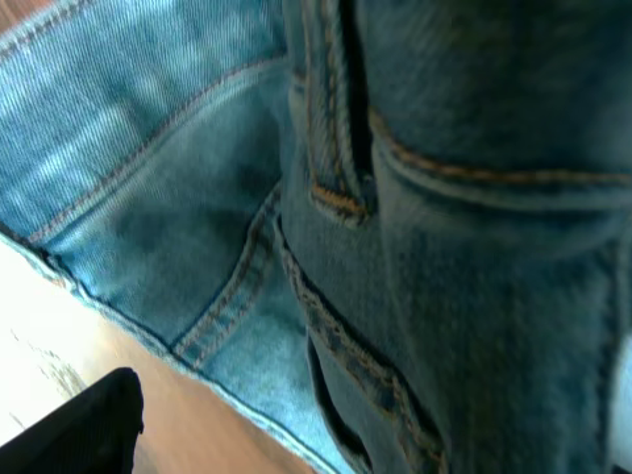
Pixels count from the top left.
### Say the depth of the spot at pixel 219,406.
17.3 centimetres.

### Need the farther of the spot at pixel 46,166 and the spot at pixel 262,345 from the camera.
The spot at pixel 262,345.

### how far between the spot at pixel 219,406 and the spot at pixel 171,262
6.6 centimetres.

